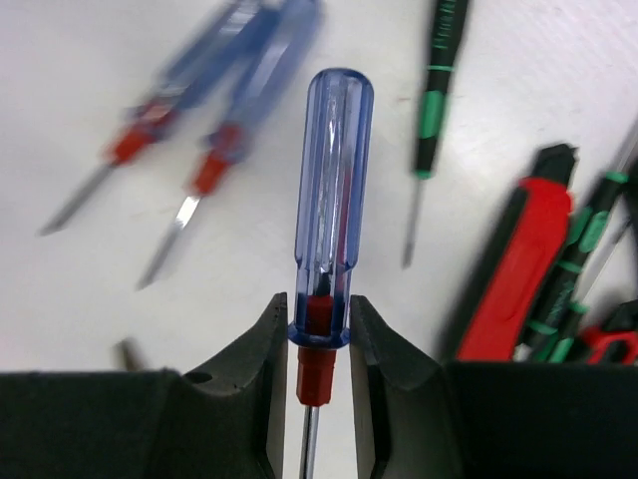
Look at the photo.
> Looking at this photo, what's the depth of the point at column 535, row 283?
Roughly 19.1 cm.
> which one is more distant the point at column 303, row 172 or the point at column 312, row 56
The point at column 312, row 56, by depth.
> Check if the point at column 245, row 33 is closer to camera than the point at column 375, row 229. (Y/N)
Y
